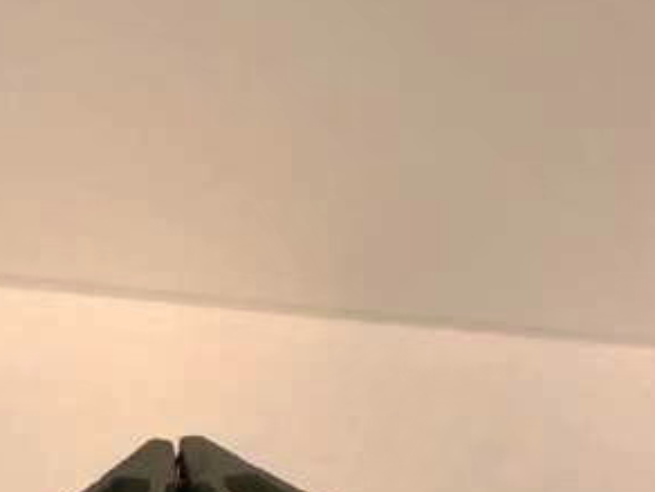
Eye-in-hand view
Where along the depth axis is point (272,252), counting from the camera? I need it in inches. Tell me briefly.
Roughly 25.3 inches from the viewpoint.

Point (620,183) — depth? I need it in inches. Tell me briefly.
Looks like 23.4 inches.

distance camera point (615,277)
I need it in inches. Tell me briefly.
Looks like 24.8 inches.

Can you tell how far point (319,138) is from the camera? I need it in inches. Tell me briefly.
Its depth is about 23.3 inches.

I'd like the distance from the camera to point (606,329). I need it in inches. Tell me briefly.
25.6 inches.

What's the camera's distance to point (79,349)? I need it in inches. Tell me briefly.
The depth is 24.7 inches.

